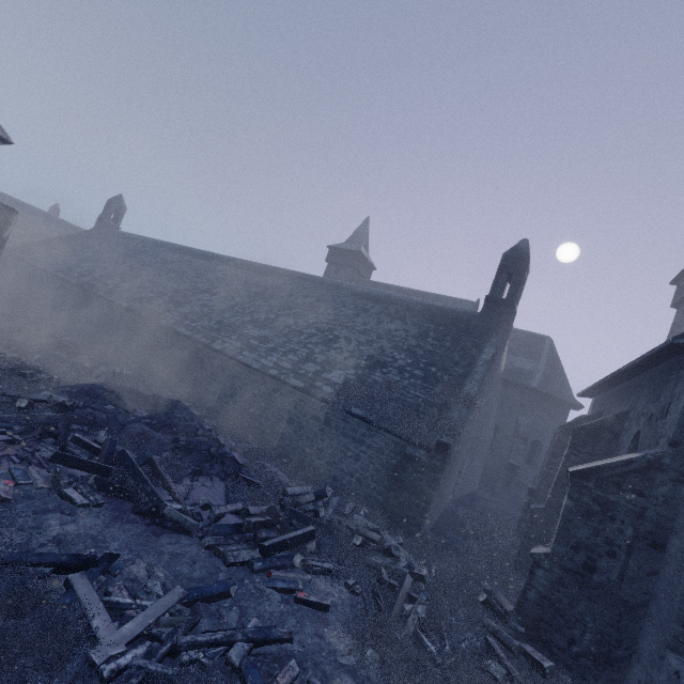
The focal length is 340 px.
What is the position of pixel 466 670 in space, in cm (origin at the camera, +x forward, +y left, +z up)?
(570, -208, -548)

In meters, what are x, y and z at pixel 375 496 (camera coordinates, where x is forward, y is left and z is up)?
(11.19, -1.10, -5.05)

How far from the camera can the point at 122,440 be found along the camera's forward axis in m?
8.84

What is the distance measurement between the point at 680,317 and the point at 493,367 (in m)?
11.9

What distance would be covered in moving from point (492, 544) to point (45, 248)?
42.8 m

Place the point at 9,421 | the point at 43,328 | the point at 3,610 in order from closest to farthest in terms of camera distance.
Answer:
the point at 3,610
the point at 9,421
the point at 43,328

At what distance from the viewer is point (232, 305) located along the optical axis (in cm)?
1981

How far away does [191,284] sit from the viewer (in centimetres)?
2312

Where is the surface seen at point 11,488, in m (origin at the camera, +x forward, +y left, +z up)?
(6.25, 6.04, -2.68)

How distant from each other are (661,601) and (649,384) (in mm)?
5319

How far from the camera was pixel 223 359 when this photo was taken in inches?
626

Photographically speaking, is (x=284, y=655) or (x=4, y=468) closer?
(x=284, y=655)

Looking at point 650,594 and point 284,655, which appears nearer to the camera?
point 284,655

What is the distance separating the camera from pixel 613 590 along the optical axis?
20.7 feet

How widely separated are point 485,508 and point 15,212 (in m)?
24.4

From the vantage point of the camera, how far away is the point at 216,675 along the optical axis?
4.20m

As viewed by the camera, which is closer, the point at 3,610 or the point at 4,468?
the point at 3,610

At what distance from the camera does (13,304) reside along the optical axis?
958 inches

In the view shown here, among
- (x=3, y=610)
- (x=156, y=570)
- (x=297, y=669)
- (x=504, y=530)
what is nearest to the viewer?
(x=3, y=610)

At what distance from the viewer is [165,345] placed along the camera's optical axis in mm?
18203

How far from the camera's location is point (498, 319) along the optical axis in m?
15.9

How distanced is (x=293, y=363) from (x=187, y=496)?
7.43 m

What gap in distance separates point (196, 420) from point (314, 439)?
4265mm
